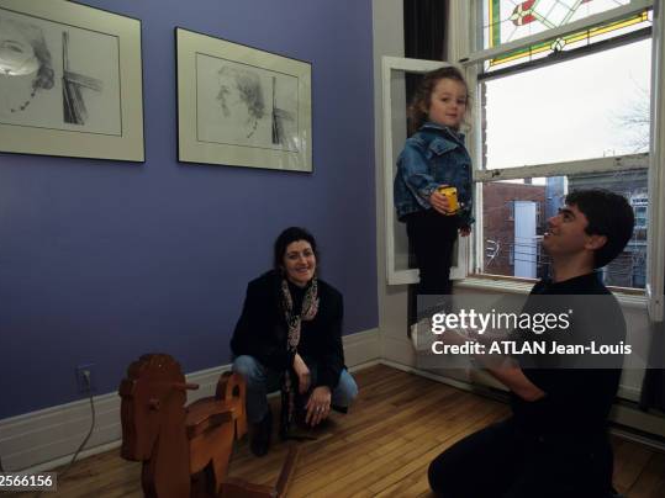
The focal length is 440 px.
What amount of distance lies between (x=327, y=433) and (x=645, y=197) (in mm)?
1822

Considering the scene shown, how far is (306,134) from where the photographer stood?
2.62 m

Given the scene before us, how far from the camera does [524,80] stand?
7.89ft

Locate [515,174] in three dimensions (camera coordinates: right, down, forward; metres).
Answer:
(0.99, -0.40, 2.36)

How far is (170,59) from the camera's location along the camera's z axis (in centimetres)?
214

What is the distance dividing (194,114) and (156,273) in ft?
2.61

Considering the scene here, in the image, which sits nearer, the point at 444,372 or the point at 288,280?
the point at 288,280

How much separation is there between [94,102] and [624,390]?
2.69 metres

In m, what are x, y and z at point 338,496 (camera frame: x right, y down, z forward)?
(0.02, 0.90, 1.61)

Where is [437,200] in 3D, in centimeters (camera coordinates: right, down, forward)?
(50, -23, 209)

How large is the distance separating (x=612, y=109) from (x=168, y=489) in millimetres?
2366

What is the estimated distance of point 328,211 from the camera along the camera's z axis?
278 centimetres

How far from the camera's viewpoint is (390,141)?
7.71 feet

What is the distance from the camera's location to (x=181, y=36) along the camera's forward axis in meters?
2.14

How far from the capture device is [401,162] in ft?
7.16

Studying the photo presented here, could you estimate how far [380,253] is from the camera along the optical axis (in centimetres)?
301

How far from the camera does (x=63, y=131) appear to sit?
1882 mm

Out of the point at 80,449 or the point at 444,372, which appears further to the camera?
the point at 444,372

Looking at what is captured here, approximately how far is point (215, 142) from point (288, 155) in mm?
438

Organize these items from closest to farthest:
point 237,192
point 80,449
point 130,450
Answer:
1. point 130,450
2. point 80,449
3. point 237,192

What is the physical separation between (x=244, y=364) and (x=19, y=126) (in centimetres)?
134

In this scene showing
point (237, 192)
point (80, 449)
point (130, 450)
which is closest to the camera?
point (130, 450)

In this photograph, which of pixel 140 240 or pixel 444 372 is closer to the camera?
pixel 140 240
